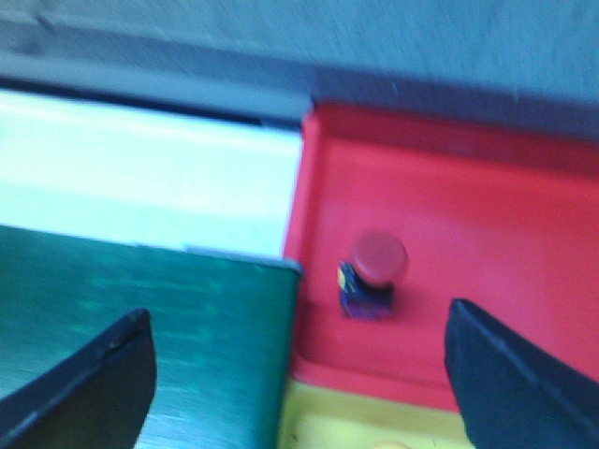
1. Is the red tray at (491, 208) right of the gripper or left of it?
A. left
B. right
B
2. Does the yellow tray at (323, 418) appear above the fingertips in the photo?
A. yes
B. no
B
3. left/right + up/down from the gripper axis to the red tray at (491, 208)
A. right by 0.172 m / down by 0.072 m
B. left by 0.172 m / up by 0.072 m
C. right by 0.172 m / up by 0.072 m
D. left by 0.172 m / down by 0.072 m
A
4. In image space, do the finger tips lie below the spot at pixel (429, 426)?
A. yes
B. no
B
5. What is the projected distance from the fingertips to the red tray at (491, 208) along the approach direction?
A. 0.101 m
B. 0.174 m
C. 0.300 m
C
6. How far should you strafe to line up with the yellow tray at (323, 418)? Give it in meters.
Right by 0.014 m.
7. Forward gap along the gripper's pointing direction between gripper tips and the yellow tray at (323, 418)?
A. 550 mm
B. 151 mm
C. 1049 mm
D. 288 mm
B
